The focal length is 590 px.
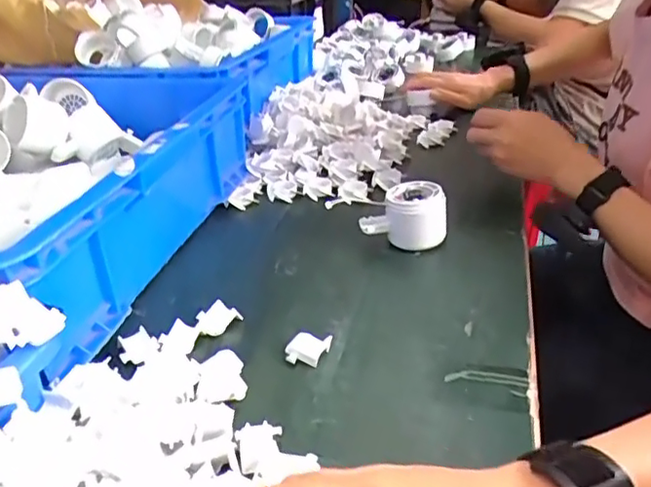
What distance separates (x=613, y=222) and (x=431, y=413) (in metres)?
0.292

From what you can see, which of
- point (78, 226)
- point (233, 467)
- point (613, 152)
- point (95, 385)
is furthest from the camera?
point (613, 152)

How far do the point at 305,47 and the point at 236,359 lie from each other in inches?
27.63

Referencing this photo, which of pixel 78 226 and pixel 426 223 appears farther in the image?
pixel 426 223

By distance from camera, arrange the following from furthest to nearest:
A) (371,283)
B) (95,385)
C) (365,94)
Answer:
(365,94)
(371,283)
(95,385)

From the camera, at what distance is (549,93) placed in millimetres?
1335

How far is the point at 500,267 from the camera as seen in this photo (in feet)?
1.821

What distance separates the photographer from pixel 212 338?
1.569ft

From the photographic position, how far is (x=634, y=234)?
542 mm

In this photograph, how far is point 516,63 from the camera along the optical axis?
91.8cm

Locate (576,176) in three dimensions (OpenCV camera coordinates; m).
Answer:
(0.274, -0.073, 0.640)

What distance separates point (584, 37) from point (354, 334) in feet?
2.256

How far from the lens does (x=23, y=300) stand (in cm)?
35.9

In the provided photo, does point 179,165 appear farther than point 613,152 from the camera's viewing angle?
No

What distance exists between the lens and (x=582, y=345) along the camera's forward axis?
0.694 meters

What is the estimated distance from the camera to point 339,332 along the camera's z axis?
1.576 ft

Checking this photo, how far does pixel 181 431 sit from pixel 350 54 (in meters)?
0.879

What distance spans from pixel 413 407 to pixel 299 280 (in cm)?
17.4

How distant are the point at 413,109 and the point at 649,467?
27.67 inches

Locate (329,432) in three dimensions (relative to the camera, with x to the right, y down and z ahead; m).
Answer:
(0.003, 0.126, 0.392)

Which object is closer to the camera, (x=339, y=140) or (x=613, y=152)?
(x=613, y=152)

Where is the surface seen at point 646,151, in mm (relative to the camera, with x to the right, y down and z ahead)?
(334, -96, 610)

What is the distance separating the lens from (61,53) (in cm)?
79.1
